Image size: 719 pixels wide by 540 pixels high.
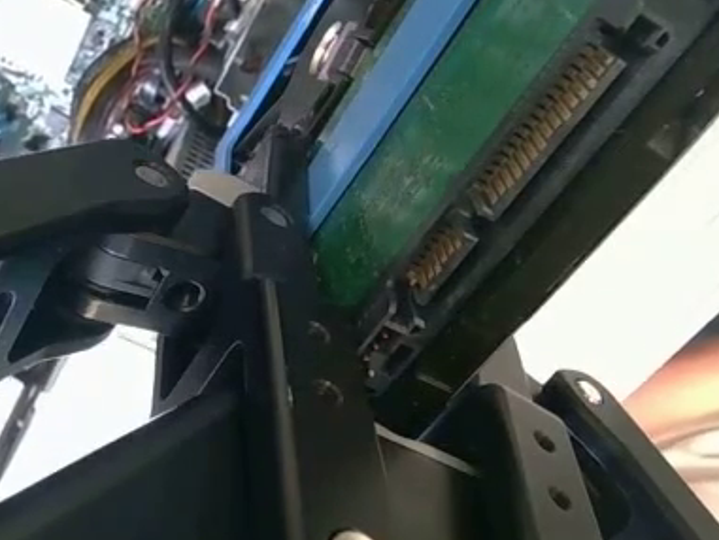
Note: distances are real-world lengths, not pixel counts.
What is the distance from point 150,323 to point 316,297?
0.03m

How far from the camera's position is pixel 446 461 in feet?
0.32

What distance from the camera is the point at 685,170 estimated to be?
43.2 cm

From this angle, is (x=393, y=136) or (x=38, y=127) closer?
(x=393, y=136)

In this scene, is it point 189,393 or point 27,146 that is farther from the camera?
point 27,146

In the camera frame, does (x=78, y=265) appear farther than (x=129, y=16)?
No

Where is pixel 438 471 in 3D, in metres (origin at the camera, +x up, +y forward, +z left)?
(-0.025, 0.095, -0.010)

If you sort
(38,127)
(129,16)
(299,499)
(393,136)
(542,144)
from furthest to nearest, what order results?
(38,127), (129,16), (393,136), (542,144), (299,499)

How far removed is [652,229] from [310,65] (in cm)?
33.8

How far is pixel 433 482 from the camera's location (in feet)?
0.30

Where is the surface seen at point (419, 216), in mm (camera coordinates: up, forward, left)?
(8, 109, -9)

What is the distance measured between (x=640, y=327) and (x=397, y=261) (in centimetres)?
42.7

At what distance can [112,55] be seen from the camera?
0.31m

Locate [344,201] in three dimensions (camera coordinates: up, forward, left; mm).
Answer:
(12, 130, 3)

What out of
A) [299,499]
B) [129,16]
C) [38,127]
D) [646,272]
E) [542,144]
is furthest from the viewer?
[646,272]

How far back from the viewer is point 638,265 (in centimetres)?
46.8

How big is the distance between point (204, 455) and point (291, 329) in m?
0.02

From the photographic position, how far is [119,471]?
70 mm

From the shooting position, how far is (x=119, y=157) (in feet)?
0.34

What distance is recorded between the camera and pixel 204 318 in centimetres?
10.8

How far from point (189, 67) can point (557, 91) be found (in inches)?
10.07

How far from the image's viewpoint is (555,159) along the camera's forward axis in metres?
0.10

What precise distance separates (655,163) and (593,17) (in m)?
0.02
